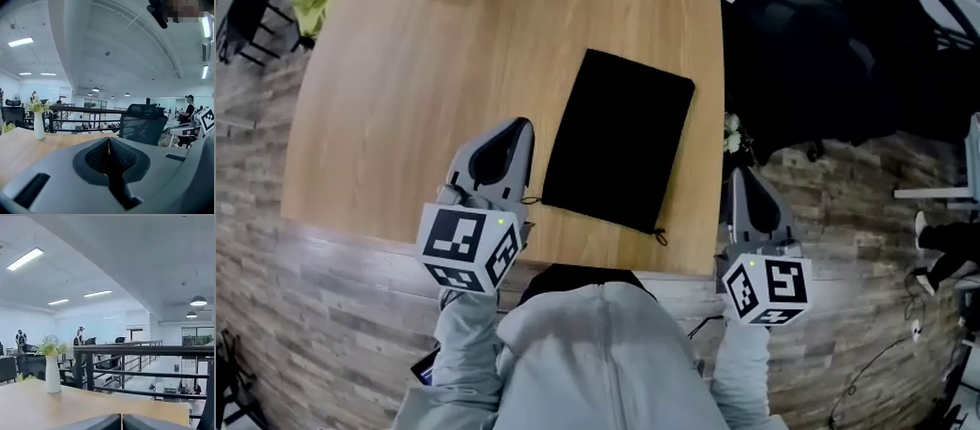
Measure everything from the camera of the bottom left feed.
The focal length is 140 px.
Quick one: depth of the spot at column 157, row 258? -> That's 359.8cm.
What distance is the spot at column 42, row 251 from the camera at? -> Estimated at 255.0cm.
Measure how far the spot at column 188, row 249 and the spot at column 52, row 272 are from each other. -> I get 386.9cm.
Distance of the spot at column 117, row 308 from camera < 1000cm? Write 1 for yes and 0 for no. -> 1
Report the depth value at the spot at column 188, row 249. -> Approximately 304.1cm.
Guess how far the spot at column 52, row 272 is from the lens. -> That's 433.4cm.
